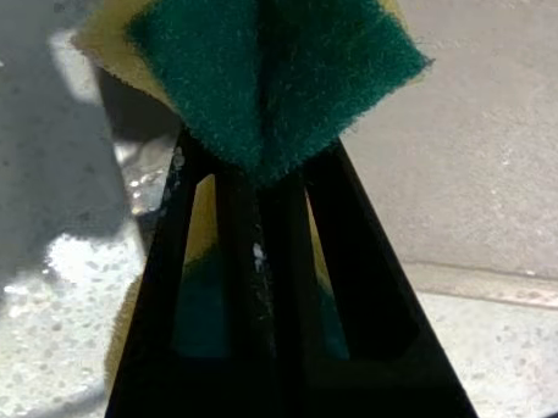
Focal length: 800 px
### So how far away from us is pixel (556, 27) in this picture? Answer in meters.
0.253

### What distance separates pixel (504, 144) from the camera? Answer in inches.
10.0

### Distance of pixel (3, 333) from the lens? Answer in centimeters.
31.4

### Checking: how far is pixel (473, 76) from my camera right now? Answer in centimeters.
25.5

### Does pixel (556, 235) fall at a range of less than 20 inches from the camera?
yes

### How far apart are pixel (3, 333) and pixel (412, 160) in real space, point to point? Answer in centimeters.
17.7

